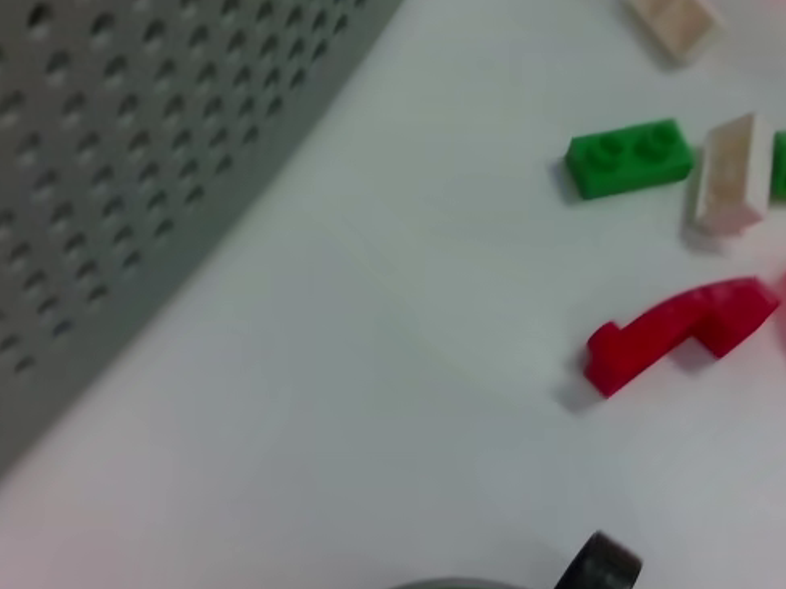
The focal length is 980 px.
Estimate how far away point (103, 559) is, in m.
0.22
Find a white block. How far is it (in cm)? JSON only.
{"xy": [738, 147], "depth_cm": 27.0}
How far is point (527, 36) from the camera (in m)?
0.30
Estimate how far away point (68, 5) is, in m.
0.15
